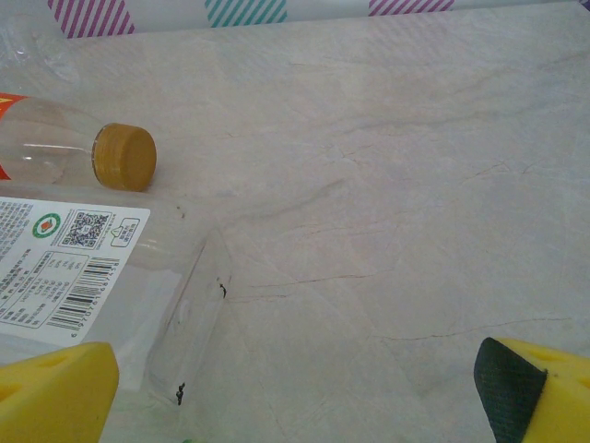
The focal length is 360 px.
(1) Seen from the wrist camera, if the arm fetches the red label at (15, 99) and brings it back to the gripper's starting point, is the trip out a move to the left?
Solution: yes
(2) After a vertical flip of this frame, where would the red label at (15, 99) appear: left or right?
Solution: left
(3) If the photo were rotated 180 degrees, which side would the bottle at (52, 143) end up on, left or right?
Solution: right
